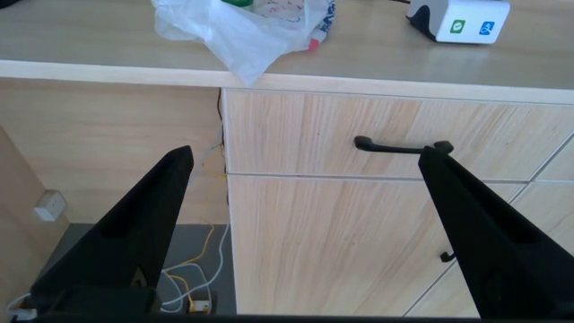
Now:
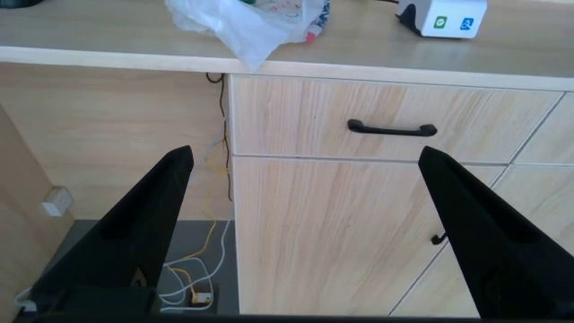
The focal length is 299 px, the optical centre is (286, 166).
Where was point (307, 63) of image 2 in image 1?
[309, 75]
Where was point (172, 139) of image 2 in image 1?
[168, 143]
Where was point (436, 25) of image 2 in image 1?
[452, 30]
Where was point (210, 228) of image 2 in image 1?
[208, 233]
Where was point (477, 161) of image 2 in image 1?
[496, 179]
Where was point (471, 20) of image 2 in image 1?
[491, 23]
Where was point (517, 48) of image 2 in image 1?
[542, 54]
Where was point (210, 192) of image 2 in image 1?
[208, 196]
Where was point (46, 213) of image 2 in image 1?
[39, 218]
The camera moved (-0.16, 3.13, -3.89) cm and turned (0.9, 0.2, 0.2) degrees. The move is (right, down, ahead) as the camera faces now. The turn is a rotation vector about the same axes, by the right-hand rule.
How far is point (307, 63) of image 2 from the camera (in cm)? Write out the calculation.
In image 1: (309, 75)
Lens distortion: small
Without the rotation = (309, 75) rotated by (-0.9, -0.2, -0.2) degrees = (308, 80)
Shift in y = 80 - 63 = 17 px
Pixels from centre = 80 - 166 = -86 px
Depth = (focal length · move down - pixels from centre · move ahead) / shift = (299 · 3.13 - (-86) · (-3.89)) / 17 = (935.87 - 334.54) / 17 = 601.33 / 17 = 35.4 cm
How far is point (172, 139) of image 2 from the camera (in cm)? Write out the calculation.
In image 1: (168, 143)
Lens distortion: small
Without the rotation = (168, 143) rotated by (-0.9, -0.2, -0.2) degrees = (167, 148)
Shift in y = 148 - 139 = 9 px, too small to triangulate
Depth by eye ≈ 99.5 cm
